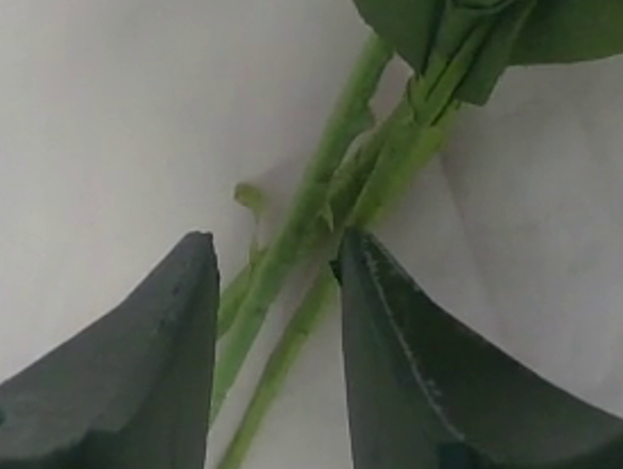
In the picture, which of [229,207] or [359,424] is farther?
[229,207]

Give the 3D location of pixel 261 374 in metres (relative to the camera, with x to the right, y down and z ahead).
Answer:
(-0.010, 0.028, 0.179)

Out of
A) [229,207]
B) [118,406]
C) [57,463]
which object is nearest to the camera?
[57,463]

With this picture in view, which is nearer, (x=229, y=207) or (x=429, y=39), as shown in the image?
(x=429, y=39)

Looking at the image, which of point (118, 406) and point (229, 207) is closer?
point (118, 406)

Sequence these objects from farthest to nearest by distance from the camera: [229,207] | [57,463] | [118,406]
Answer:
1. [229,207]
2. [118,406]
3. [57,463]

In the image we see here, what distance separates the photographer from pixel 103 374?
0.287ft

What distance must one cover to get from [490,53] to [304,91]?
4.3 cm

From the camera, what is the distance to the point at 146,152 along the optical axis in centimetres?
17.7

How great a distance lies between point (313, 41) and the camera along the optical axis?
0.154 metres

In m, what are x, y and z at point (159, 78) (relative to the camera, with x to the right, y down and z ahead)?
(-0.030, -0.031, 0.170)

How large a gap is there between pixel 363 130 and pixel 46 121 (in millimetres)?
73

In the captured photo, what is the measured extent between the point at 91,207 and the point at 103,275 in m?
0.015

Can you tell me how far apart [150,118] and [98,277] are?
3.9 centimetres

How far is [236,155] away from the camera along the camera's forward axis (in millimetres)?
167

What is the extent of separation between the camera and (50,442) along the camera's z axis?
0.065 metres

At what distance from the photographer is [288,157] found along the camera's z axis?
16.3cm

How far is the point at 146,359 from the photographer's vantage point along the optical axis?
9.1 centimetres

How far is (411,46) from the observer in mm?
127

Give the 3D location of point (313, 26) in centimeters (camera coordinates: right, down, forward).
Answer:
(0.0, -3.7, 15.3)

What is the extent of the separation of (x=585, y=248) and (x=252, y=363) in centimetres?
7.0

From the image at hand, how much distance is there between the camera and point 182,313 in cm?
10.5
